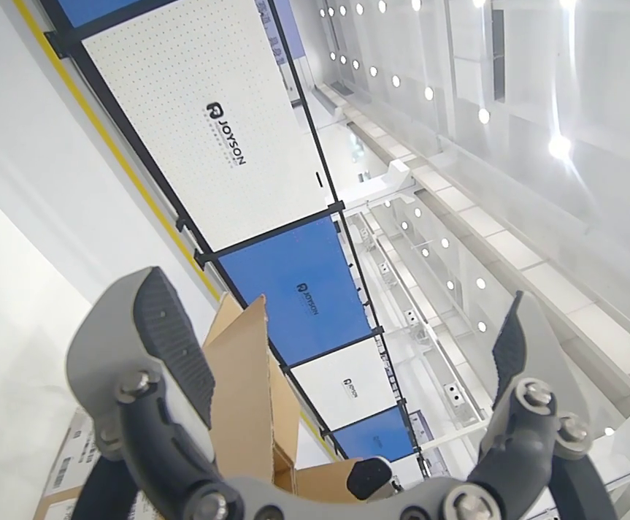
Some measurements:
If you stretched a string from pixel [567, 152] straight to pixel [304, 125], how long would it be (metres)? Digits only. 4.296
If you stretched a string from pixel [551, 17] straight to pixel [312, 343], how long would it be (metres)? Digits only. 5.082
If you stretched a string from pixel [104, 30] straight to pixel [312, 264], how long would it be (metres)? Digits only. 2.001
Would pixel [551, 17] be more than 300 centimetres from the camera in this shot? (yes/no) yes
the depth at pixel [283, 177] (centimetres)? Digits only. 255.5
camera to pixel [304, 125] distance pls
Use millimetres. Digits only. 2725
